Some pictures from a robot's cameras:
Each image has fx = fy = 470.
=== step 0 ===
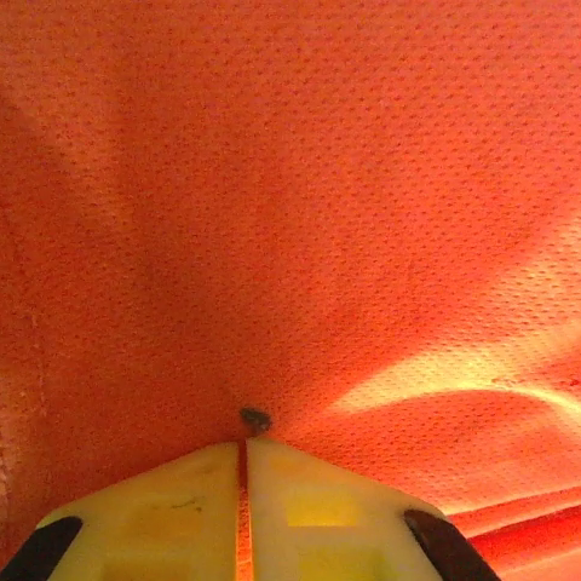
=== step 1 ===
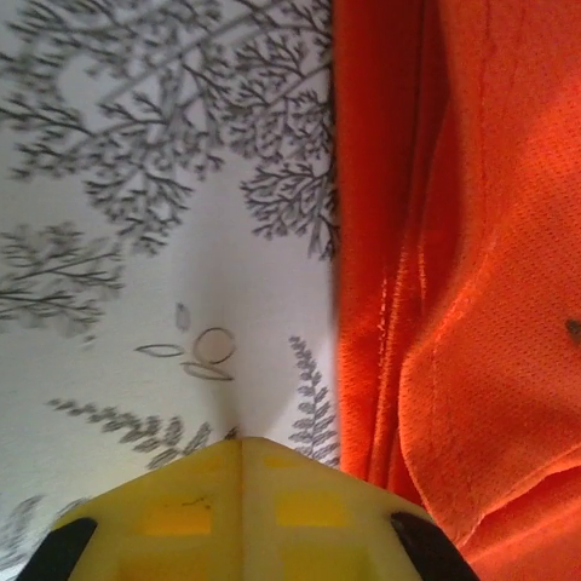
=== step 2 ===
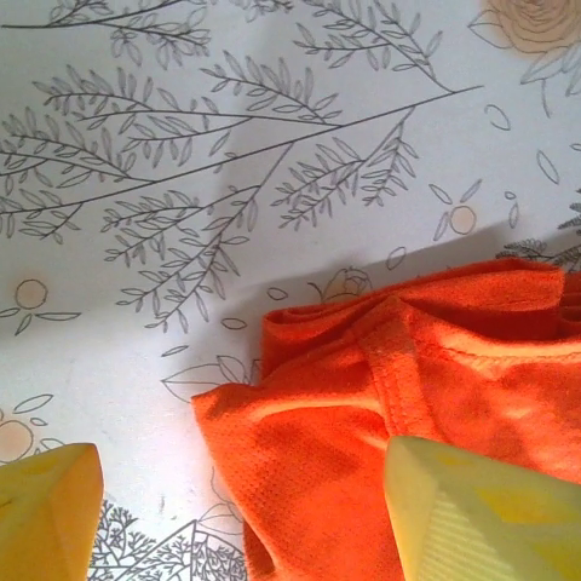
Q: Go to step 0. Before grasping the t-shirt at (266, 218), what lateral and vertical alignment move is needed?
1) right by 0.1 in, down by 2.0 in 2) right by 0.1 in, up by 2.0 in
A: 2
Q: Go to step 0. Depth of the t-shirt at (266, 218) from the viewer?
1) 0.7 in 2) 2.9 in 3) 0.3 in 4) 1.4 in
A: 2
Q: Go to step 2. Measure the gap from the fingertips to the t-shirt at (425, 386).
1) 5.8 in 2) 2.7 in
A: 2
